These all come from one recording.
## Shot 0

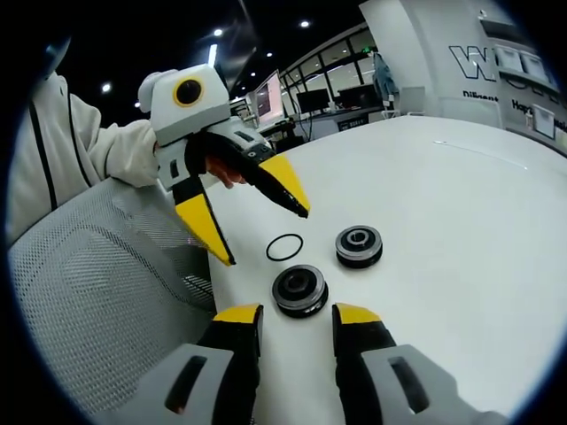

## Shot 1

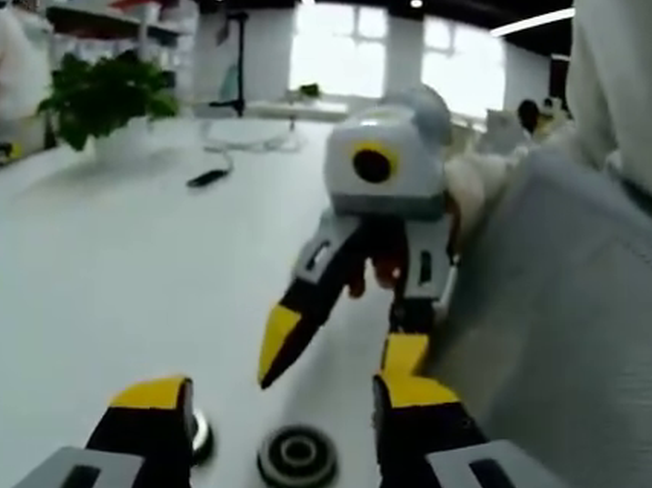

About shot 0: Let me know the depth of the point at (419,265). about 128 millimeters
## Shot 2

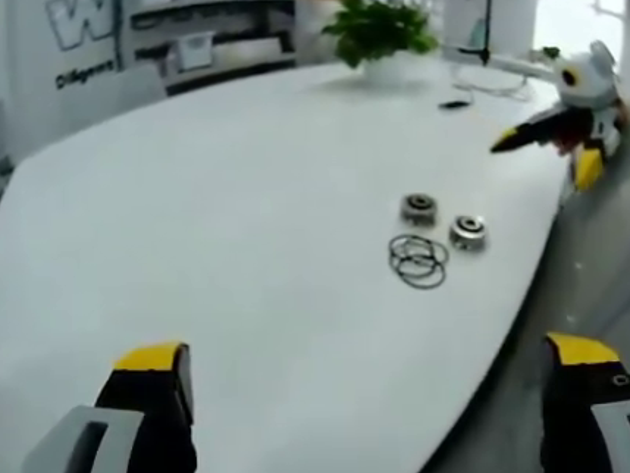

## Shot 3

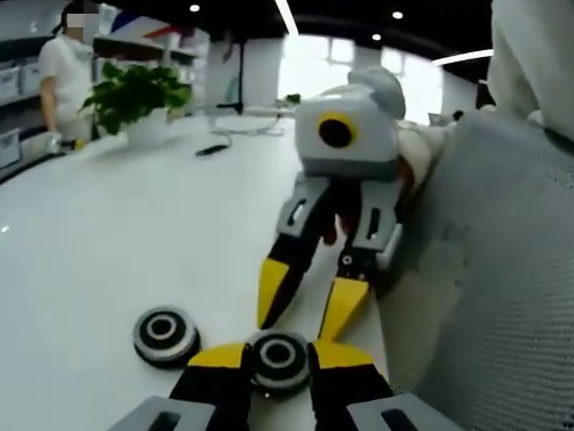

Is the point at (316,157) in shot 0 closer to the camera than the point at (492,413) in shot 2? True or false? false
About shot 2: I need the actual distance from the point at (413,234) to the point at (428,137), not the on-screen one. about 298 millimeters
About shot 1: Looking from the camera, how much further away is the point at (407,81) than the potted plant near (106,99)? about 4146 millimeters
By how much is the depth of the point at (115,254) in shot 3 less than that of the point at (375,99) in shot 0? 1865 millimeters
